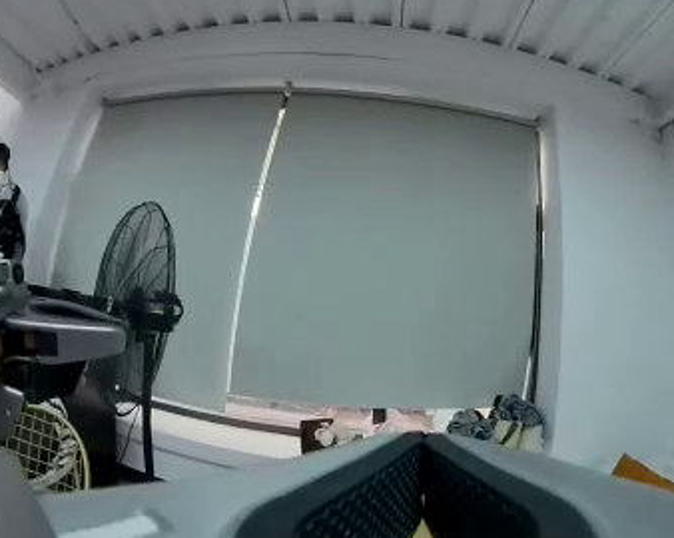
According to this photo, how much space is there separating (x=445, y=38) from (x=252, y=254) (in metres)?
1.768

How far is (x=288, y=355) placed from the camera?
1615 millimetres

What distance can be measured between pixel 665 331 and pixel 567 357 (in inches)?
30.35

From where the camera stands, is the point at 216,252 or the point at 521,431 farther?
the point at 216,252

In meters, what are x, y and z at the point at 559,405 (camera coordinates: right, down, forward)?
(1.061, 0.689, 1.128)

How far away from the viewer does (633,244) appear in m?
1.220

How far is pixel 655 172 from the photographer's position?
4.185 ft

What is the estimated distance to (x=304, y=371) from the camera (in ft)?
5.204

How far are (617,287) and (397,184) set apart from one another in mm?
1419

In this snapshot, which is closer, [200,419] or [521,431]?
[521,431]

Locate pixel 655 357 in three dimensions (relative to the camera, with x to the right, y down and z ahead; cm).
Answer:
(177.3, 50.6, 105.4)

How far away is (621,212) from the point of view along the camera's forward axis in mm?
1273

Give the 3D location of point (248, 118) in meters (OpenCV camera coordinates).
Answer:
(-0.615, -0.972, 1.963)

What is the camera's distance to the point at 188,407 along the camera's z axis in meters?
1.633

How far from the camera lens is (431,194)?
1.685m

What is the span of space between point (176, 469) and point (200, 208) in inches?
56.60

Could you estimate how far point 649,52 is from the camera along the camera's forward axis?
100.9 cm

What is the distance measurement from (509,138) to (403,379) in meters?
1.674

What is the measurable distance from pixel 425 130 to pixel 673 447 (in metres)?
2.600

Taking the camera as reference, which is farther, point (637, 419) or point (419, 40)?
point (419, 40)

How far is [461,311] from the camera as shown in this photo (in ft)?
5.008
